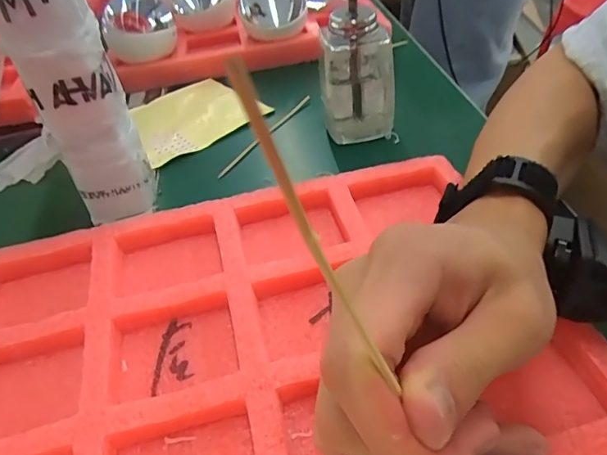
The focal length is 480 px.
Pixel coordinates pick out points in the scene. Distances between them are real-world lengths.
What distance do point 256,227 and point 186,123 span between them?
21.2 centimetres

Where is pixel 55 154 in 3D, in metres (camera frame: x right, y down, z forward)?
(-0.171, -0.050, 0.340)

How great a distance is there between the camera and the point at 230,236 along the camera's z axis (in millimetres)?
304

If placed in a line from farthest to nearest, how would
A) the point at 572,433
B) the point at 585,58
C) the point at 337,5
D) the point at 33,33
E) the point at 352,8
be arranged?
the point at 337,5 → the point at 352,8 → the point at 585,58 → the point at 33,33 → the point at 572,433

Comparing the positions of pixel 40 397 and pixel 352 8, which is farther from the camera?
pixel 352 8

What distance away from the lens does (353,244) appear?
0.291 meters

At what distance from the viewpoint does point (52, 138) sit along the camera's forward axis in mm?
338

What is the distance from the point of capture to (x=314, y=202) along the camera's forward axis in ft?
1.099

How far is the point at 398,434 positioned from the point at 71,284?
0.264 m

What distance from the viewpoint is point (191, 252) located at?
32.3 centimetres

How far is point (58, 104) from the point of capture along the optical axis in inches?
12.47

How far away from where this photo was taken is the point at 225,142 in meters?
0.463

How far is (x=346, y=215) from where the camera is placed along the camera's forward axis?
313 mm

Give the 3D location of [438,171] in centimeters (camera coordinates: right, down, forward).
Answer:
(9.7, -4.0, 34.5)

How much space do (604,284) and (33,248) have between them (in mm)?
326

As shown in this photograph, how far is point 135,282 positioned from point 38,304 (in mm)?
68

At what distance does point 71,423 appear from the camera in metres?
0.223

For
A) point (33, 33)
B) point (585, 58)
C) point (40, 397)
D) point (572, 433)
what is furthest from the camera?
point (585, 58)

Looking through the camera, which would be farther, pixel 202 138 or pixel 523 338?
pixel 202 138

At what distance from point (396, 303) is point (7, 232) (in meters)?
0.557

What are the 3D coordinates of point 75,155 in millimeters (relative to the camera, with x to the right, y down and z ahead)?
(-159, -50, 345)

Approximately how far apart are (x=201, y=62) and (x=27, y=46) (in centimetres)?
28.5

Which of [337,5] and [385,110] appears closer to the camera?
[385,110]
